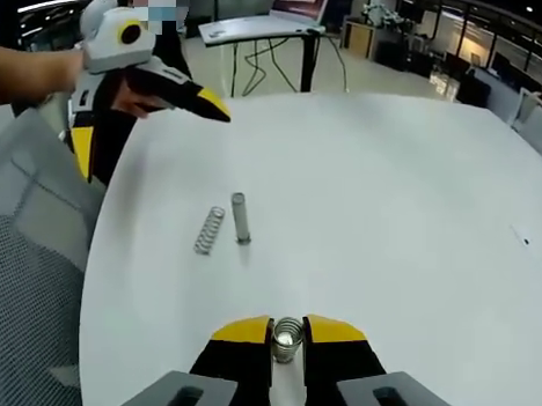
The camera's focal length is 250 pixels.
Who is nearer to the camera, the spot at pixel (350, 224) or the spot at pixel (204, 392)?
the spot at pixel (204, 392)
The spot at pixel (408, 22): less than 600 cm from camera? Return a boolean.
true
Which object lies further away from the lens, the spot at pixel (276, 257) or the spot at pixel (270, 330)?
the spot at pixel (276, 257)
